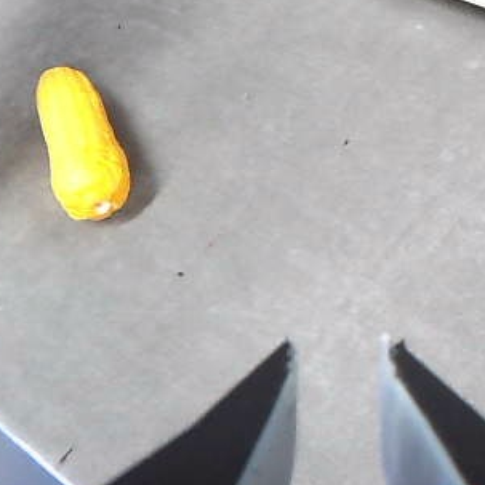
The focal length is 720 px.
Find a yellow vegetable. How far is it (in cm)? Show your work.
Position in the image: (90, 181)
Edges: (48, 149), (114, 137)
Size in the image = √((114 - 48)² + (149 - 137)²) = 67 px
Actual size ≈ 4.0 cm
Depth = focal length · actual size / size in the image = 720 · 4.0 / 67 = 43.0 cm
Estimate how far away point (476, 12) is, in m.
0.520
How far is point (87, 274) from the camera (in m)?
0.439
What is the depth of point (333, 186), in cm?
45.5
